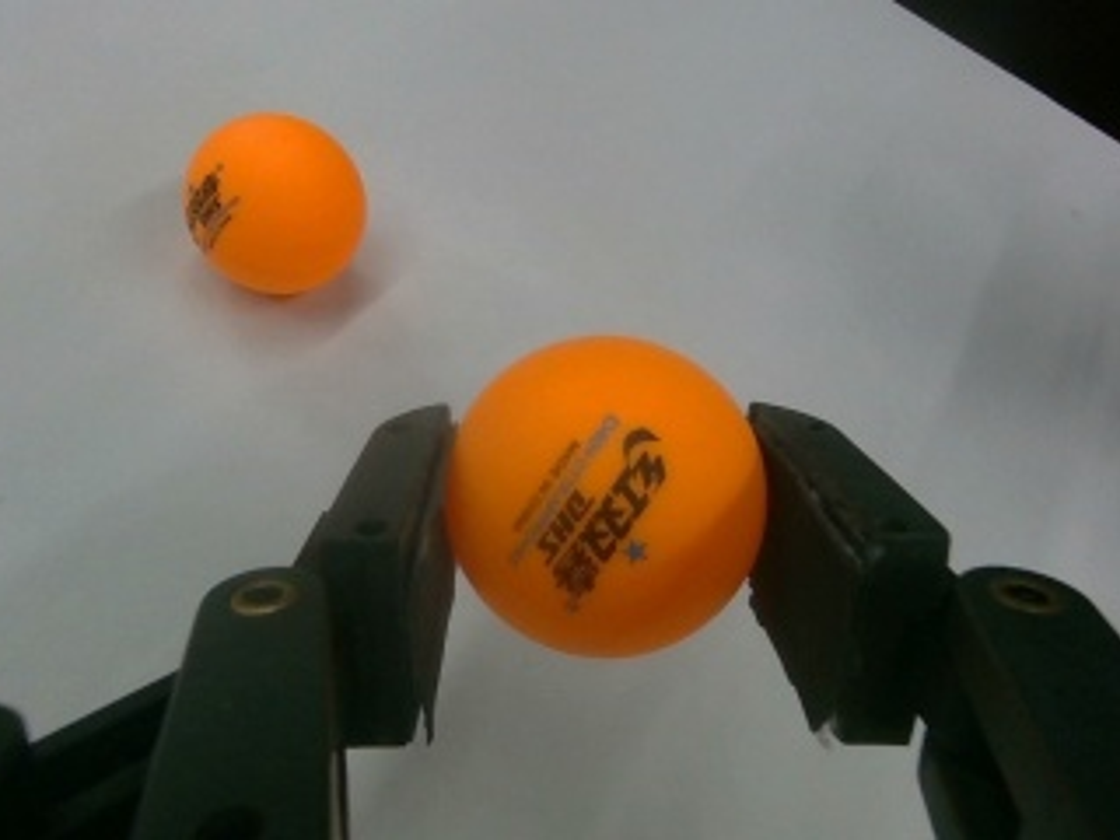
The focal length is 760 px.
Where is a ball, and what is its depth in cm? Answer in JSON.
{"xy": [603, 502], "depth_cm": 7.0}
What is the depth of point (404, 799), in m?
0.136
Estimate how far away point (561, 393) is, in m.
0.076
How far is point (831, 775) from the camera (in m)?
0.161
